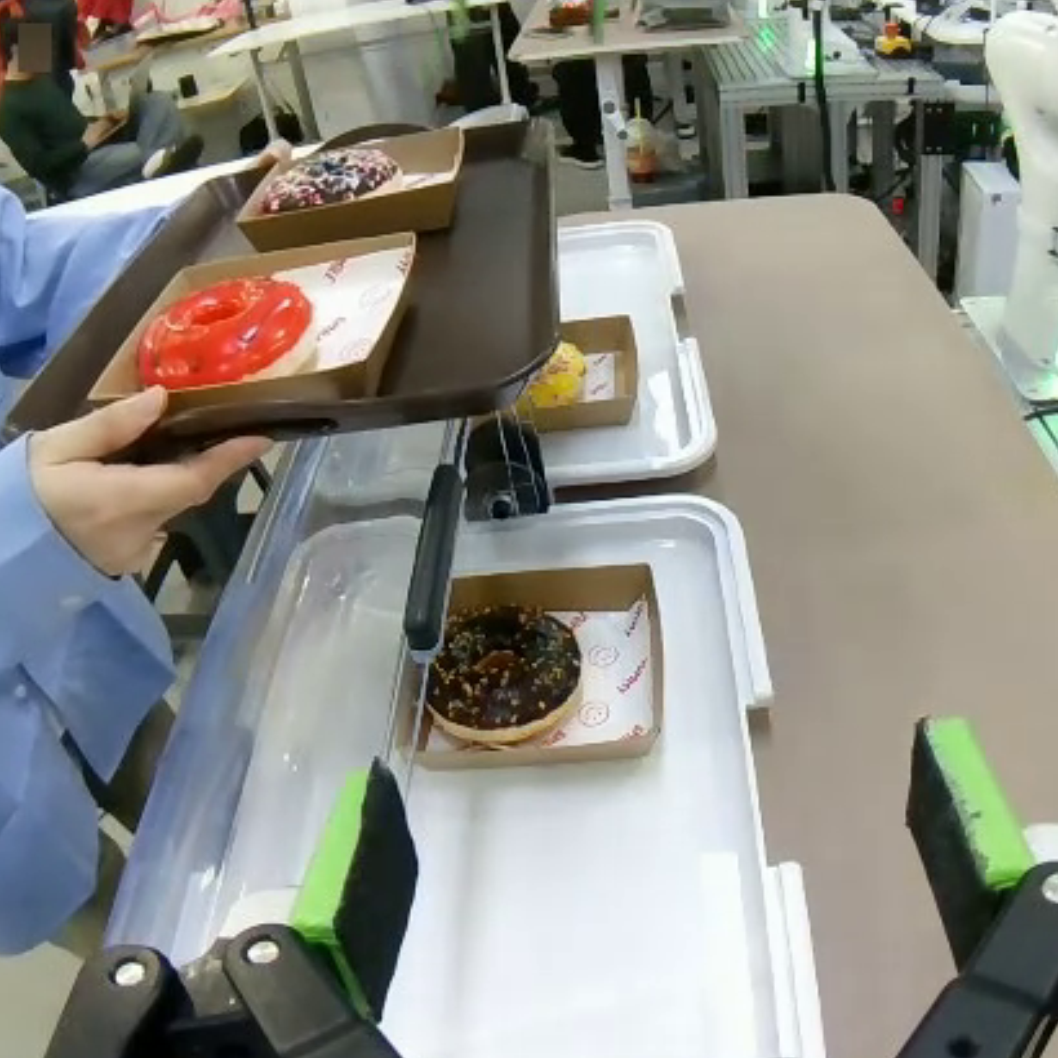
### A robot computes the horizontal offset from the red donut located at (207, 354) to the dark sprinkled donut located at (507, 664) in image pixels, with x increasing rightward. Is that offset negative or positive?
Positive.

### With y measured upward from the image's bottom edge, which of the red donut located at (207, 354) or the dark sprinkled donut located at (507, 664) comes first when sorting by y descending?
The red donut.

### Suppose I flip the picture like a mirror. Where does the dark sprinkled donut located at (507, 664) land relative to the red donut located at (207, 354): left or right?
Left.

